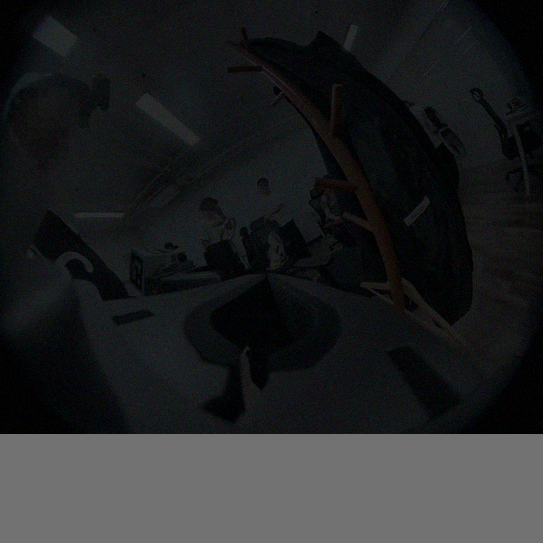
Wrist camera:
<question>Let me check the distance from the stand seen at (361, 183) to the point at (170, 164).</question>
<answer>10.6 feet</answer>
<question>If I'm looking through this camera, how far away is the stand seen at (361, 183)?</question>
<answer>0.7 feet</answer>
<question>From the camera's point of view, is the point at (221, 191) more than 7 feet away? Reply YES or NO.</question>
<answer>YES</answer>
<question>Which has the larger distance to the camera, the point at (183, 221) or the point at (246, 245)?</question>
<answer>The point at (183, 221)</answer>
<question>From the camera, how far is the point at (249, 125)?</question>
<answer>9.0 feet</answer>
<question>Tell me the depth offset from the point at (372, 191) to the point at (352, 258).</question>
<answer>2.1 feet</answer>
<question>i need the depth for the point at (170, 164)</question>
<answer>7.2 feet</answer>
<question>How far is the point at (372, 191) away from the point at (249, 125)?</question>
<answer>11.3 feet</answer>
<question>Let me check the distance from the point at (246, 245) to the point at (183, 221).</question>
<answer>8.0 feet</answer>
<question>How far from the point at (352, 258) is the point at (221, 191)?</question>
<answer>10.3 feet</answer>
